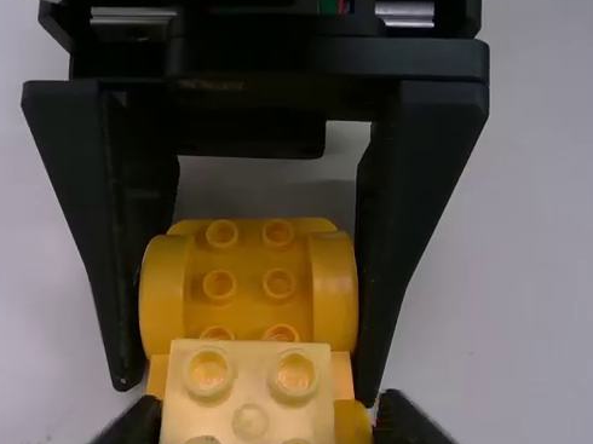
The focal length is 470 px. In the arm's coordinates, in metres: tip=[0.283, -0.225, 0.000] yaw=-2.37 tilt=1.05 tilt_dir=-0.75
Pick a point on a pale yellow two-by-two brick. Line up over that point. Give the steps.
Pale yellow two-by-two brick: pixel (252, 422)
Going straight down, the gripper lands at: (270, 419)
Error right in the picture ≈ -0.002 m
Error up in the picture ≈ -0.002 m
Picture right, in the arm's axes = (cos(yaw), sin(yaw)) = (cos(-2.37), sin(-2.37)) = (-0.717, -0.697)
Picture up, in the arm's axes = (-sin(yaw), cos(yaw)) = (0.697, -0.717)
Move = error right × picture right + error up × picture up = -0.002 × (-0.717, -0.697) + (-0.002) × (0.697, -0.717) = (0.000, 0.003) m
Target = tip + move = (0.283, -0.225) + (0.000, 0.003) = (0.283, -0.222) m
Length of the move = √(0.000² + 0.003²) = 0.003 m
Already lined up (within 0.02 m)? 0.003 < 0.02, so yes
